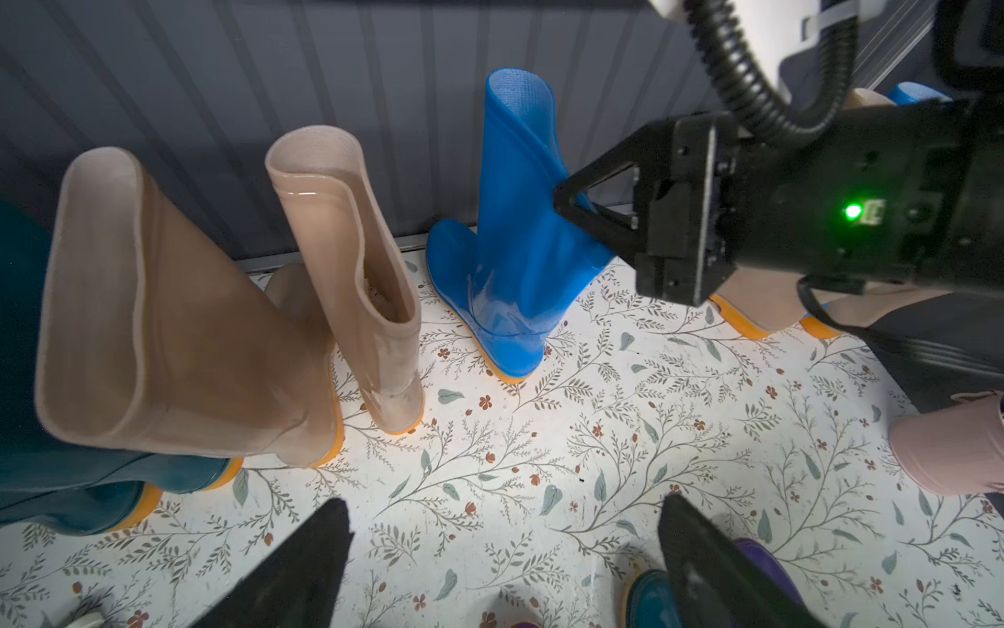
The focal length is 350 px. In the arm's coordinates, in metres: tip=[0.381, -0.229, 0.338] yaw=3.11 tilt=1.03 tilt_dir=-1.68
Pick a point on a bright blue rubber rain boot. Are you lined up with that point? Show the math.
Bright blue rubber rain boot: pixel (510, 276)
Spot straight below the gripper: (463, 536)
Offset right in the picture ≈ 0.022 m
Offset up in the picture ≈ 0.163 m
Picture right, in the arm's axes = (cos(yaw), sin(yaw)) = (cos(3.11), sin(3.11)) = (-1.000, 0.032)
Picture up, in the arm's axes = (-sin(yaw), cos(yaw)) = (-0.032, -1.000)
Move = offset right * picture right + offset up * picture up = 0.022 * (-1.000, 0.032) + 0.163 * (-0.032, -1.000) = (-0.027, -0.162) m
Goal = tip + move = (0.381, -0.229) + (-0.027, -0.162) = (0.354, -0.391) m
Length of the move = sqrt((-0.027)^2 + (-0.162)^2) = 0.164 m
Lined up (within 0.02 m)? 0.164 >= 0.02, so no
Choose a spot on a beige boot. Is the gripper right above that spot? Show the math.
Beige boot: pixel (367, 293)
Spot straight below the gripper: (463, 536)
Offset right in the picture ≈ -0.066 m
Offset up in the picture ≈ 0.102 m
Picture right, in the arm's axes = (cos(yaw), sin(yaw)) = (cos(3.11), sin(3.11)) = (-1.000, 0.032)
Picture up, in the arm's axes = (-sin(yaw), cos(yaw)) = (-0.032, -1.000)
Move = offset right * picture right + offset up * picture up = -0.066 * (-1.000, 0.032) + 0.102 * (-0.032, -1.000) = (0.063, -0.104) m
Goal = tip + move = (0.381, -0.229) + (0.063, -0.104) = (0.444, -0.333) m
Length of the move = sqrt(0.063^2 + (-0.104)^2) = 0.122 m
Lined up (within 0.02 m)? 0.122 >= 0.02, so no
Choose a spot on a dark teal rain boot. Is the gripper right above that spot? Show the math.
Dark teal rain boot: pixel (110, 506)
Spot straight below the gripper: (463, 536)
Offset right in the picture ≈ -0.304 m
Offset up in the picture ≈ 0.018 m
Picture right, in the arm's axes = (cos(yaw), sin(yaw)) = (cos(3.11), sin(3.11)) = (-1.000, 0.032)
Picture up, in the arm's axes = (-sin(yaw), cos(yaw)) = (-0.032, -1.000)
Move = offset right * picture right + offset up * picture up = -0.304 * (-1.000, 0.032) + 0.018 * (-0.032, -1.000) = (0.303, -0.028) m
Goal = tip + move = (0.381, -0.229) + (0.303, -0.028) = (0.684, -0.257) m
Length of the move = sqrt(0.303^2 + (-0.028)^2) = 0.304 m
Lined up (within 0.02 m)? 0.304 >= 0.02, so no
